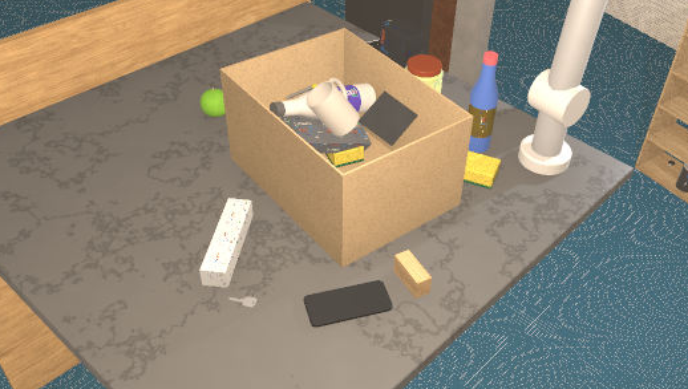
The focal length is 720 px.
the sponge at x=481, y=170 depth beyond the phone at x=347, y=303: 0.8 feet
closer to camera (the box at x=226, y=243 vs the point at x=8, y=372): the box at x=226, y=243
the bottle at x=484, y=104 camera range: 5.0 feet
range to the point at x=267, y=166: 4.7 feet
greater camera distance (the point at x=276, y=89, the point at x=215, y=270): the point at x=276, y=89
the point at x=339, y=158 depth (from camera): 5.0 feet
